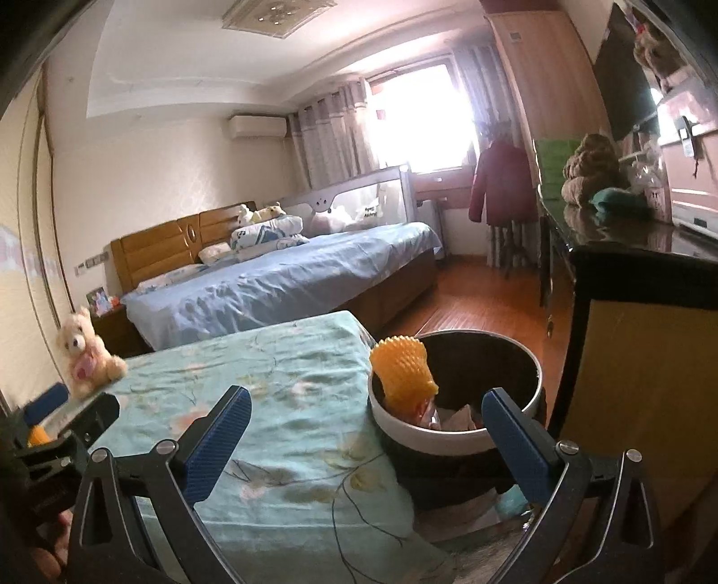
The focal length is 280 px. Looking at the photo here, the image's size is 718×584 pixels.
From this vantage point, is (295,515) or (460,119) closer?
(295,515)

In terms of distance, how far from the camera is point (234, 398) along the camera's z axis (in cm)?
9.4

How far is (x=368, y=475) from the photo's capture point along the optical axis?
0.219m

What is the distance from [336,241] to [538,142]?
4.557ft

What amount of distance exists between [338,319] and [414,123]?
2.756 m

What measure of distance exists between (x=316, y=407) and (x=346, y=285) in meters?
0.870

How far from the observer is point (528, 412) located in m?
0.206

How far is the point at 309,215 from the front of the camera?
2.552 meters

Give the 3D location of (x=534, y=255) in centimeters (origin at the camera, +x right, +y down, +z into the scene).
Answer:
(150.6, -46.7, 207.4)

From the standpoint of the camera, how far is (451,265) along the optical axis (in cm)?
260.3

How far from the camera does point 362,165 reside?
275.5cm

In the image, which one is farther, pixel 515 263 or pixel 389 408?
pixel 515 263

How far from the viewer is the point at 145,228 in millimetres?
1975

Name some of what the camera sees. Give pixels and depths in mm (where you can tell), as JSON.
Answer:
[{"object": "trash bin", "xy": [453, 438], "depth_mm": 206}, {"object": "dark cabinet", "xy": [637, 288]}, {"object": "yellow foam net sleeve", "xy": [404, 375]}]

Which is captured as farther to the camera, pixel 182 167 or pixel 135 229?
pixel 182 167

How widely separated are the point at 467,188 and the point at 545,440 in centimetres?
273.1

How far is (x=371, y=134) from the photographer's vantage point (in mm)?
2571

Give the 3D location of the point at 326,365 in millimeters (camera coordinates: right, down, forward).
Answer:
(-56, 87, 414)
